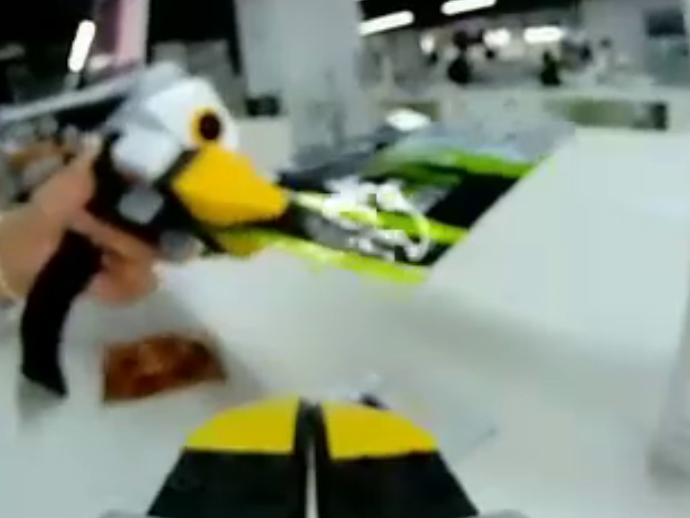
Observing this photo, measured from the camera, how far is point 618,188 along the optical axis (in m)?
0.457

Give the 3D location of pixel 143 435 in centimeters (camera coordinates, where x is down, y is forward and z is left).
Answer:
(7.7, 18.1, 8.3)

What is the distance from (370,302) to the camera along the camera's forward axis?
0.948 ft

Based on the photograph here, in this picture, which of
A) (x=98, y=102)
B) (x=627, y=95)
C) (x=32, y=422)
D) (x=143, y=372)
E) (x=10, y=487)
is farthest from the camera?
(x=627, y=95)

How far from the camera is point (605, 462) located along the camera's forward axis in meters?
0.139

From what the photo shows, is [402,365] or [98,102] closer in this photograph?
[402,365]

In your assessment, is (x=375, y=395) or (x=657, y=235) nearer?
(x=375, y=395)

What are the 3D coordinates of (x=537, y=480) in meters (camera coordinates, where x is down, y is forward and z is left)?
(0.076, 0.140, -0.065)

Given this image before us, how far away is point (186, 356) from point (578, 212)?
34.5 centimetres

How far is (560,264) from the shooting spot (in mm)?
301

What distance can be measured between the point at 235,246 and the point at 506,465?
0.497 ft

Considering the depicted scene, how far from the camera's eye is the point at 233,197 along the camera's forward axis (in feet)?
0.672

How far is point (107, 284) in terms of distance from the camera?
0.877ft

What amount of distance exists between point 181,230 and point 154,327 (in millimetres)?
72

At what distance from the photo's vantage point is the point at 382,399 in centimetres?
19.8

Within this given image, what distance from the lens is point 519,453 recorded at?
0.154 metres

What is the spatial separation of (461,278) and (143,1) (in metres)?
0.703

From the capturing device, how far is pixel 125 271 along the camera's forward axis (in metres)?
0.267

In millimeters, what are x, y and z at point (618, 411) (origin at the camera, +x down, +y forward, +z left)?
(63, 162, -108)

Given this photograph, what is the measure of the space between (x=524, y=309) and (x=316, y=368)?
117 millimetres

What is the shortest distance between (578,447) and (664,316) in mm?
113

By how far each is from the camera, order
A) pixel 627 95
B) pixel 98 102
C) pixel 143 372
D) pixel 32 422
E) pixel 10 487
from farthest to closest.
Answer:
pixel 627 95 > pixel 98 102 > pixel 143 372 > pixel 32 422 > pixel 10 487

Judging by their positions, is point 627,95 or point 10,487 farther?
point 627,95
